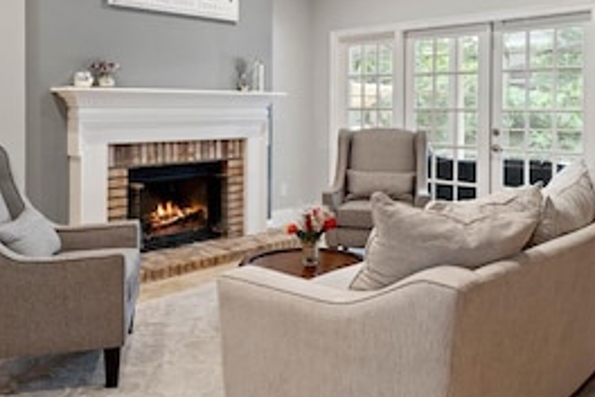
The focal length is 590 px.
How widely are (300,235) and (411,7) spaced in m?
2.90

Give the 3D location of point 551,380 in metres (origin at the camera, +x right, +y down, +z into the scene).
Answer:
(0.94, 0.65, 2.23)

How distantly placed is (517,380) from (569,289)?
405 millimetres

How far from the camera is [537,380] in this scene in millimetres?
2115

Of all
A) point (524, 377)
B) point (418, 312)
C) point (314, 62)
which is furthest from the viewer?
point (314, 62)

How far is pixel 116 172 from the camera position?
4547mm

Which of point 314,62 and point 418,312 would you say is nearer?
point 418,312

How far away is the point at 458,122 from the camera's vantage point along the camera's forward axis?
5.06m

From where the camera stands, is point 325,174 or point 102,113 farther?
point 325,174

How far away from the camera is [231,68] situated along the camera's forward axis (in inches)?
205

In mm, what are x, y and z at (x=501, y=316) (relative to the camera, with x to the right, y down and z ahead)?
(595, 331, 1747)

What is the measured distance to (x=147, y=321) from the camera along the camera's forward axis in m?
3.55

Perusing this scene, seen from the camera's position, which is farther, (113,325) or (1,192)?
(1,192)

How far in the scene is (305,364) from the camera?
196 centimetres

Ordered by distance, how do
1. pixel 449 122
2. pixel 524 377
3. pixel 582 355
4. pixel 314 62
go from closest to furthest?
1. pixel 524 377
2. pixel 582 355
3. pixel 449 122
4. pixel 314 62

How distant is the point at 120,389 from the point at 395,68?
374 cm

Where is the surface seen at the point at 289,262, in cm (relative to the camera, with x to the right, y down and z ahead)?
(-3, 33, 337)

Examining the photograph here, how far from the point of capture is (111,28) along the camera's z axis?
445cm

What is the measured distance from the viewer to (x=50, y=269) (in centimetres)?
258

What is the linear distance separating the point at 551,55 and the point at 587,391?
8.78 ft

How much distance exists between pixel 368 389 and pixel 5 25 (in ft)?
12.1

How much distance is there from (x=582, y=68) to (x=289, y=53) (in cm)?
291

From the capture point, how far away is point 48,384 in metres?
2.81
